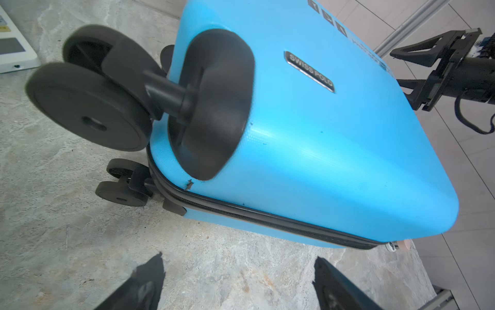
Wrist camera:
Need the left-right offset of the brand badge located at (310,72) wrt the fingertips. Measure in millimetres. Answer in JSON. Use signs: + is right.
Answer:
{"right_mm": 63}
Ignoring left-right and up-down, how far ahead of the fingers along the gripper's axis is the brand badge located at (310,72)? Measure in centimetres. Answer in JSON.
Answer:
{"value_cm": 10.4}
